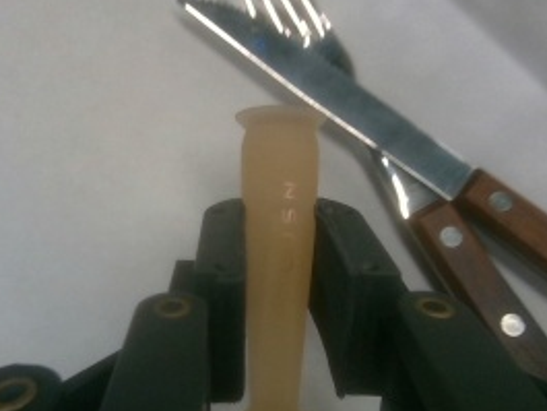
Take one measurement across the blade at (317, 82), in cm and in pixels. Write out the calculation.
Actual span ≈ 10.1 cm
Edge pixels: (202, 0), (463, 185)
Span in pixels = sqrt((463 - 202)^2 + (185 - 0)^2) = 320 px
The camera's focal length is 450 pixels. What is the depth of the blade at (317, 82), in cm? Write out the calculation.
Distance from the camera = focal length * actual span / span in pixels = 450 * 10.1 / 320 = 14.2 cm
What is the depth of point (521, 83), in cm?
14.4
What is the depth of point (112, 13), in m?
0.157
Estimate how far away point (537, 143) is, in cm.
13.8
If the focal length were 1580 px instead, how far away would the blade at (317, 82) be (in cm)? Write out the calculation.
Distance from the camera = focal length * actual span / span in pixels = 1580 * 10.1 / 320 = 49.9 cm
